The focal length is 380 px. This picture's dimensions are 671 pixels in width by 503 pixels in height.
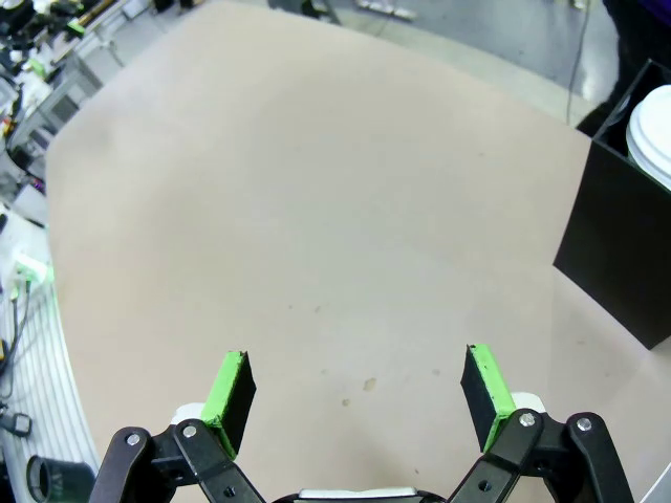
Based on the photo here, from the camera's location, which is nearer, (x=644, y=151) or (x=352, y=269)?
(x=644, y=151)

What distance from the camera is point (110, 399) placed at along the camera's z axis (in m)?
0.348

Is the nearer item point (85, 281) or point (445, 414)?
point (445, 414)

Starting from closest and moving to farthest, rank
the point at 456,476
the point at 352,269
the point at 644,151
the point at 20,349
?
the point at 644,151
the point at 456,476
the point at 352,269
the point at 20,349

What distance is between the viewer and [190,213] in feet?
1.411

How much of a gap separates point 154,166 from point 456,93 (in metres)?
0.420

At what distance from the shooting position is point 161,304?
0.381m

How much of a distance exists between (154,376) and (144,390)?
0.020 meters

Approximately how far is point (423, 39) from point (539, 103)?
80.4cm

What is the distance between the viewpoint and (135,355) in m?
0.363

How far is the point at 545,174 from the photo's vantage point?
31.1 cm

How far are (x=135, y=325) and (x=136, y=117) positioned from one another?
0.433 meters

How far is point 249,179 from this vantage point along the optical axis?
1.383ft

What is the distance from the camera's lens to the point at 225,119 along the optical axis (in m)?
0.497

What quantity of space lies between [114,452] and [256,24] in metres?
0.754

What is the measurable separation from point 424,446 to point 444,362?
65mm

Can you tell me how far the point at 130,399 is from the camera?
0.340m

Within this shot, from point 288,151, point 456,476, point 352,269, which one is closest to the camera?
point 456,476

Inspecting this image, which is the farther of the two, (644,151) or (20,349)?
(20,349)

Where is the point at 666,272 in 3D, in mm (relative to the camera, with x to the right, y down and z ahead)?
(190, 7, 160)

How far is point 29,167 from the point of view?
5.517ft

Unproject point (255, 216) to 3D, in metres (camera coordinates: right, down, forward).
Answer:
(-0.084, -0.046, 0.393)

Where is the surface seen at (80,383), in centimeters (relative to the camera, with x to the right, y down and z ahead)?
(-30.9, 14.9, 37.4)
